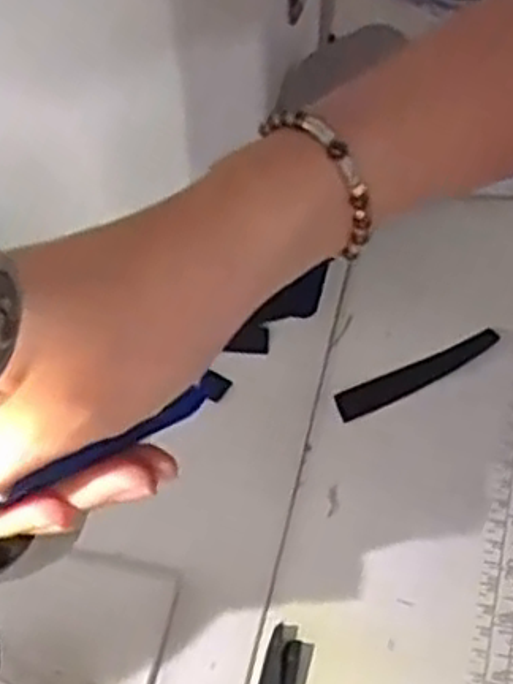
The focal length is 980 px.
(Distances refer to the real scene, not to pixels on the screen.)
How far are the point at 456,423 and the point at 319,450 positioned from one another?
66 millimetres

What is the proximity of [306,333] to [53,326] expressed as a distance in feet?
0.779

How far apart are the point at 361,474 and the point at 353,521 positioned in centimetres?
2.3

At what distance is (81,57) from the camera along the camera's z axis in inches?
15.03

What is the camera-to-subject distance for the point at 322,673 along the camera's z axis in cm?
40.1

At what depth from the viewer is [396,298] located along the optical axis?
0.484m

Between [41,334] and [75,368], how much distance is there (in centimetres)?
1.1

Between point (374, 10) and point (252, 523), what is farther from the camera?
point (374, 10)

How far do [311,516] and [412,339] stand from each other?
0.348ft

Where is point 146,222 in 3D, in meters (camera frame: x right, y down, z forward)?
(-0.028, -0.030, 0.261)

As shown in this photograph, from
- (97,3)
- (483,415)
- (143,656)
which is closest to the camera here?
(97,3)

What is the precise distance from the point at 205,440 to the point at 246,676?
109mm

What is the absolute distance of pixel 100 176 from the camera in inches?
17.49

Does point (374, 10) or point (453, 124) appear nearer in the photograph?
point (453, 124)

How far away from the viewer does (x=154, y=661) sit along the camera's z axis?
1.330ft

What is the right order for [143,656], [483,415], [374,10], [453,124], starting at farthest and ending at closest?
[374,10], [483,415], [143,656], [453,124]

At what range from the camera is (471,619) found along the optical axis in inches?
15.85

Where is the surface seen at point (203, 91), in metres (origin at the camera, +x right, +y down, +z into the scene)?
(-0.019, -0.096, 0.396)

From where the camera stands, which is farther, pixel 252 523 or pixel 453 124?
pixel 252 523

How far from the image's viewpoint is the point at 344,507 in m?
0.442

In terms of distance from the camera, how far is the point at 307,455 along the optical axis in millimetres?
457

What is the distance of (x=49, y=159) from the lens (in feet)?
1.449

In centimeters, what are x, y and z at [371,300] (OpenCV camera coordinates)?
(5.7, -2.0, 48.5)
